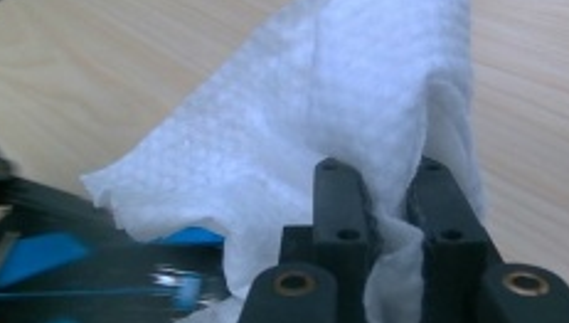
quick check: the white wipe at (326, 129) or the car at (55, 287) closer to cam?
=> white wipe
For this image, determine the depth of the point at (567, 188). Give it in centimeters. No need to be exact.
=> 18
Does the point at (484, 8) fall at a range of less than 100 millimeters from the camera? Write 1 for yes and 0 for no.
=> 0
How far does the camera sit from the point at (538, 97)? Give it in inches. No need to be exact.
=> 8
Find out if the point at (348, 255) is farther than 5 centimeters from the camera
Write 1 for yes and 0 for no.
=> 1
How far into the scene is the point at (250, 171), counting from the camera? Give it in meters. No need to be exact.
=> 0.10
